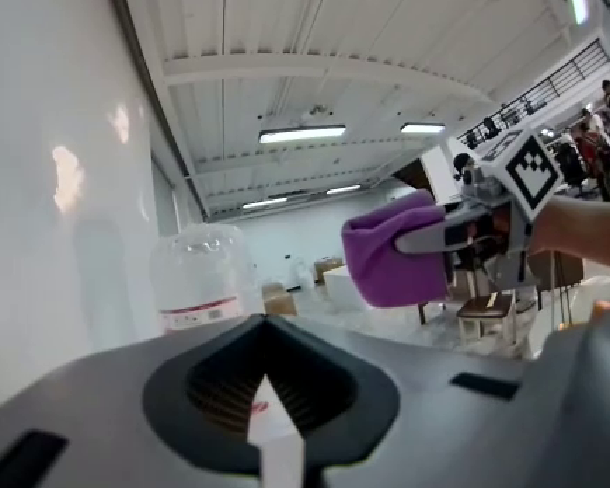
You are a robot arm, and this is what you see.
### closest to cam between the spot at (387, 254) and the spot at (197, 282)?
That's the spot at (387, 254).

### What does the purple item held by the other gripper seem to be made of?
Soft fabric

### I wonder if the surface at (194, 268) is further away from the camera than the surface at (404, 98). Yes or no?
No

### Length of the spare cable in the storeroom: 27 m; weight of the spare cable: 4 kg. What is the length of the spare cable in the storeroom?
27 m

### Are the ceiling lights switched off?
No, the ceiling lights are on.

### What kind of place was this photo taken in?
A large indoor hall or workshop

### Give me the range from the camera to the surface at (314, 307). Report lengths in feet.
That's 13ft.

